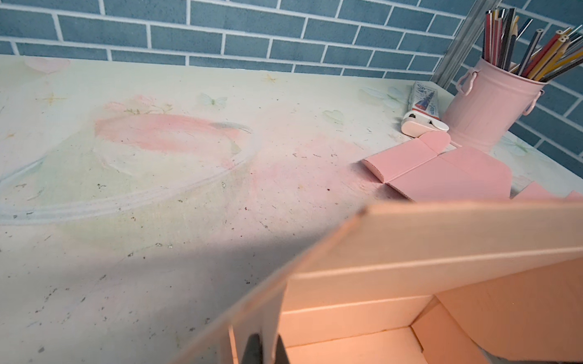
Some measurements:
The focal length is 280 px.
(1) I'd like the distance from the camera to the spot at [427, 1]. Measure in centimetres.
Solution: It's 64 cm away.
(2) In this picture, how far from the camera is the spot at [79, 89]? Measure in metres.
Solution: The spot at [79, 89] sits about 0.34 m away.
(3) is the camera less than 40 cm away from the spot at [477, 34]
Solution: No.
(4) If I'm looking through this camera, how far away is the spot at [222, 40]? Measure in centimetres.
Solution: 50 cm from the camera.
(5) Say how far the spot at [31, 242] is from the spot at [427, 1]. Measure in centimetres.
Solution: roughly 77 cm
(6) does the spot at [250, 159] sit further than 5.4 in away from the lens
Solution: Yes.
